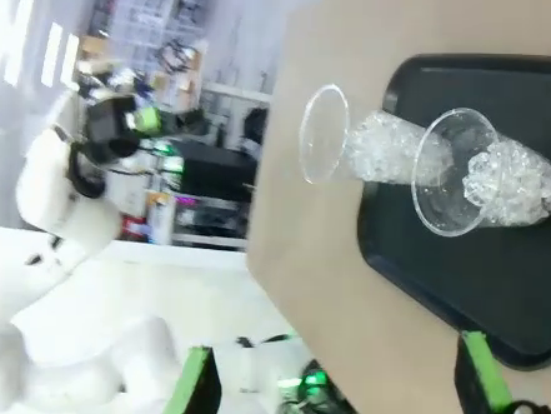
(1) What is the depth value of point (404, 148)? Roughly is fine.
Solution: ~39 cm
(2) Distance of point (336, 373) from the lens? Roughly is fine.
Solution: ~73 cm
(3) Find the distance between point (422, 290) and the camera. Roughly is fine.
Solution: ~51 cm
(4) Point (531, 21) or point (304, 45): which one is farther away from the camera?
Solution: point (304, 45)
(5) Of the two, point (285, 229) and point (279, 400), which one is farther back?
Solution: point (285, 229)
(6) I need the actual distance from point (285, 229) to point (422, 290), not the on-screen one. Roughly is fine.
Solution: ~54 cm
